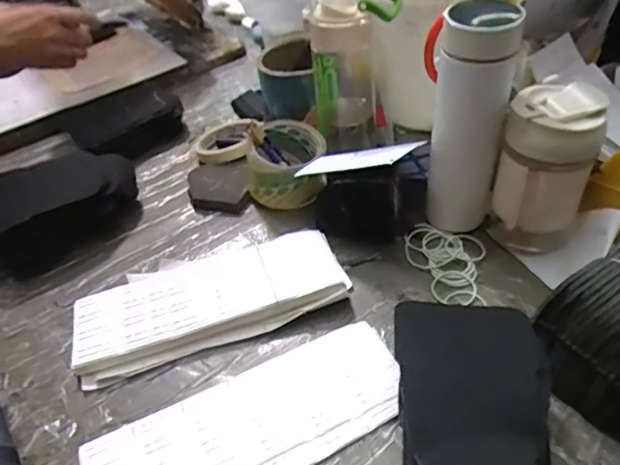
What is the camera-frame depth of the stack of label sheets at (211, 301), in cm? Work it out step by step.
Edge pixels: (72, 347), (336, 256)
Actual size across the line of sight ~ 27.8 cm
Size in the image = sqrt((336 - 72)**2 + (347 - 256)**2) = 279 px
Focal length ~ 520 px
Depth = focal length * actual size / size in the image = 520 * 27.8 / 279 = 51.8 cm
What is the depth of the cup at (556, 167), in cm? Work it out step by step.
Edge pixels: (563, 84), (532, 253)
Actual size across the line of sight ~ 16.4 cm
Size in the image = sqrt((563 - 532)**2 + (253 - 84)**2) = 172 px
Depth = focal length * actual size / size in the image = 520 * 16.4 / 172 = 49.6 cm
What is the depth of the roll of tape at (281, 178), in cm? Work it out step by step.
Edge pixels: (286, 119), (286, 210)
Actual size across the line of sight ~ 10.8 cm
Size in the image = 210 - 119 = 91 px
Depth = focal length * actual size / size in the image = 520 * 10.8 / 91 = 61.7 cm
